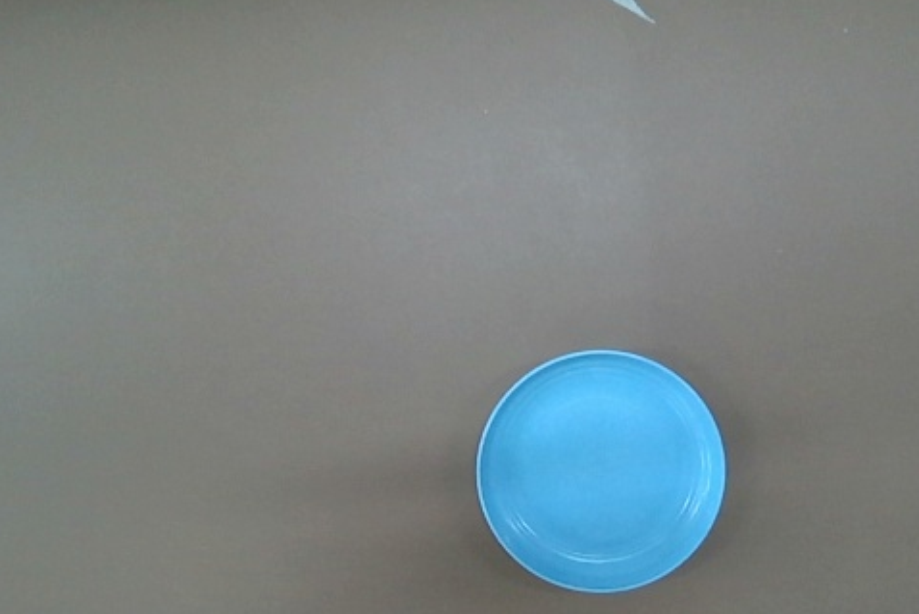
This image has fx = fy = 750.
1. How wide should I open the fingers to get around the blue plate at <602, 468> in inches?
Roughly 8 inches.
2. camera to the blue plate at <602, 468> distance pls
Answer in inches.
Roughly 24 inches.
